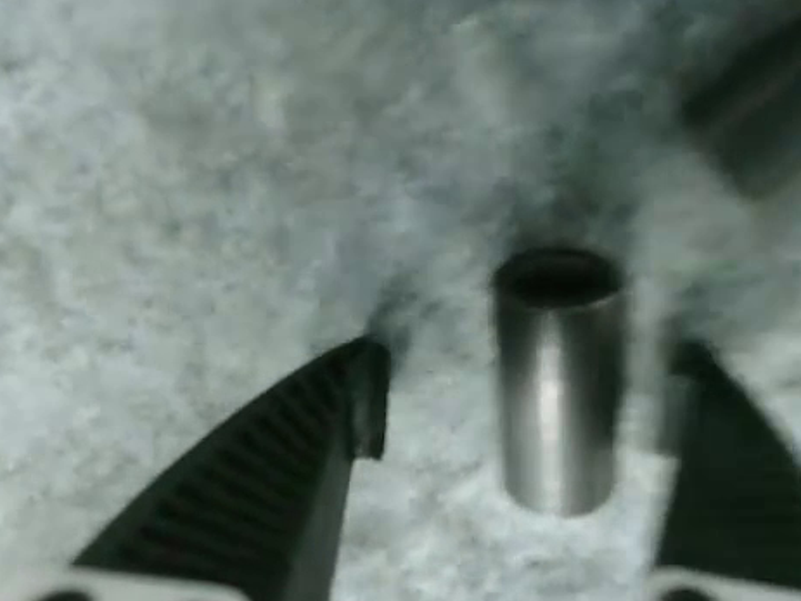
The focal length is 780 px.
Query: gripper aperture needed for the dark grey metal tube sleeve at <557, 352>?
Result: My estimate is 2 centimeters.
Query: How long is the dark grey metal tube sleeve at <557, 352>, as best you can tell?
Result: About 4 centimeters.
